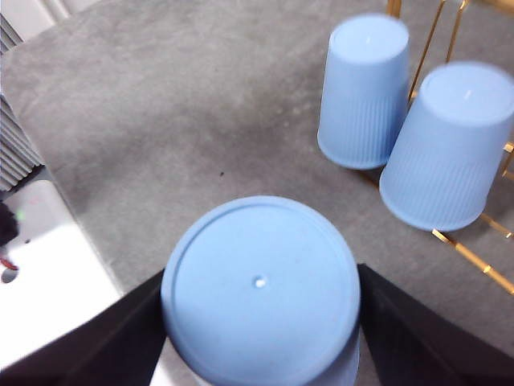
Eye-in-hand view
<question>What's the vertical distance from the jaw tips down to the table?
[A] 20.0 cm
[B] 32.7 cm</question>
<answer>A</answer>
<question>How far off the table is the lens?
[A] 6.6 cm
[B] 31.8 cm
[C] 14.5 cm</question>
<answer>B</answer>
